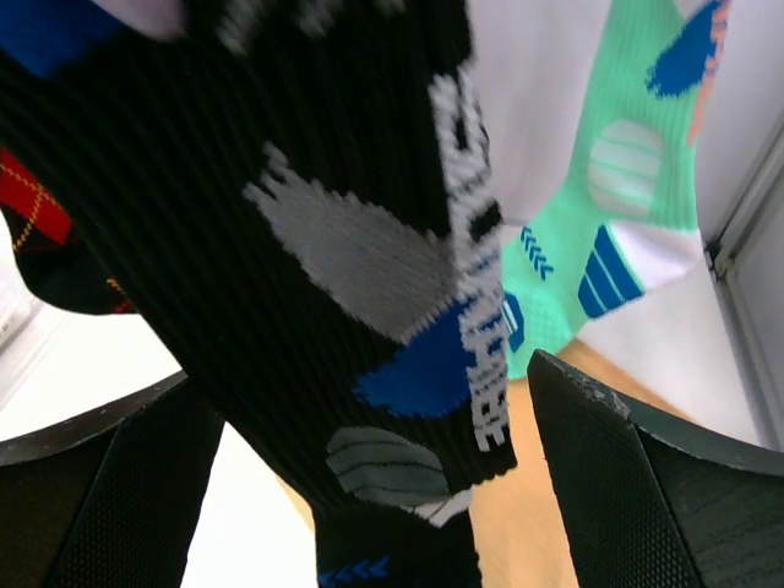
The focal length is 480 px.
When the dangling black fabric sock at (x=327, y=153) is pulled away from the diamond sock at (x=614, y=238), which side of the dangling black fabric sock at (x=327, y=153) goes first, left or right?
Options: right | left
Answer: left
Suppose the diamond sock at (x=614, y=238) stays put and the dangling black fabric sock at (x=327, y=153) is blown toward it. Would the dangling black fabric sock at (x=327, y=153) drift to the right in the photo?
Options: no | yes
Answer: yes
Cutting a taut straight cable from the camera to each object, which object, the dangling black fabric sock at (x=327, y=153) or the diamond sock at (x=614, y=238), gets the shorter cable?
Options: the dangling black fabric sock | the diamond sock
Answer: the dangling black fabric sock
